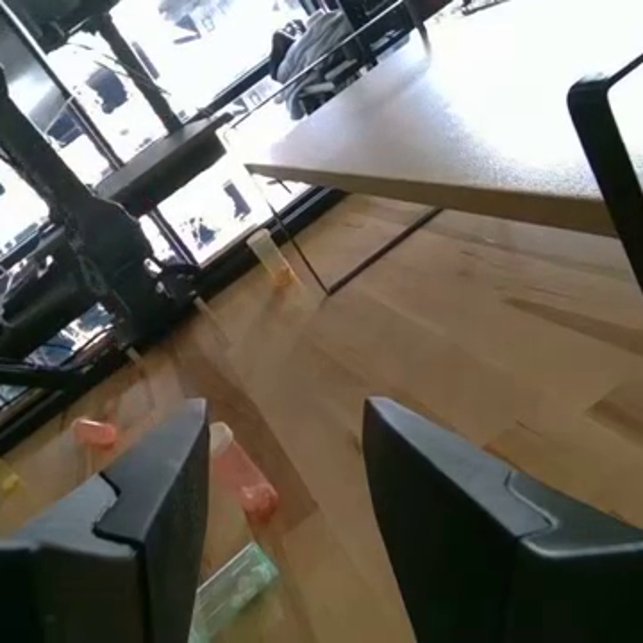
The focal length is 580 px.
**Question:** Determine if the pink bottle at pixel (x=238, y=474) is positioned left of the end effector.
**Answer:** Yep

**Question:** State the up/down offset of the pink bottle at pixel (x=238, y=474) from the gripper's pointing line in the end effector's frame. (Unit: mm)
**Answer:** I'd say 187 millimeters down.

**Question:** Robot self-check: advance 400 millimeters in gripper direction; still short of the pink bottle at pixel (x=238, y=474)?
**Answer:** Nope

